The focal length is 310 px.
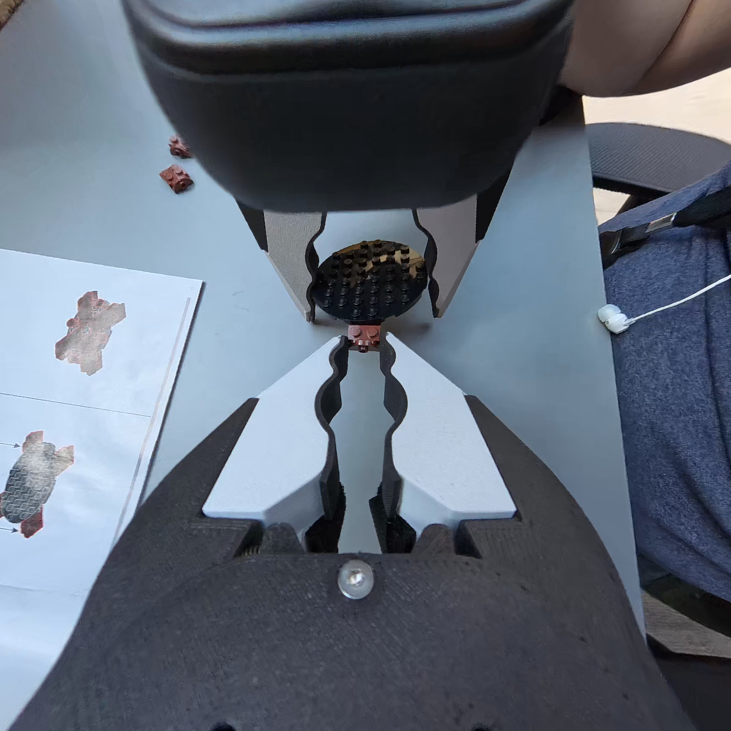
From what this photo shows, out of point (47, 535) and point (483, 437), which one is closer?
point (483, 437)

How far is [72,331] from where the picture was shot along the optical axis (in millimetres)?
201

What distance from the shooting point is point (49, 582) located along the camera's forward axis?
0.170 m

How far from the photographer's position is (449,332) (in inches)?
8.39

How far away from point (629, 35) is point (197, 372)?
14.55 inches

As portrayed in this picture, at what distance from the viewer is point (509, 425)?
20.1 cm

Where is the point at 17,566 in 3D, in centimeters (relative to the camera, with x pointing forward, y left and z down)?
(17.1, 19.4, 11.2)

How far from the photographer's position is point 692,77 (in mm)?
237

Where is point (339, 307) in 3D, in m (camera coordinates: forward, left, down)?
(0.163, 0.014, -0.031)

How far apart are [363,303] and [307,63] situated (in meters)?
0.135

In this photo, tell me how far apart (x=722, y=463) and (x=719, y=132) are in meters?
1.805

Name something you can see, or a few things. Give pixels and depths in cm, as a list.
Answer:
- small brown brick (364, 337): 14.9 cm
- bench (99, 118): 23.8 cm

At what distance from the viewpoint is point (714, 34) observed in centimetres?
20.4

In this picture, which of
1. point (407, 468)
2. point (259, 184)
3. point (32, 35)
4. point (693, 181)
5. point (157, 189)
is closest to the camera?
point (259, 184)

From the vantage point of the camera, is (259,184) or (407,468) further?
(407,468)

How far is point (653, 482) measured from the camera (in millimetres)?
204

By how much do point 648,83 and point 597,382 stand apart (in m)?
0.248

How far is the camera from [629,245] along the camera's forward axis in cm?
22.4
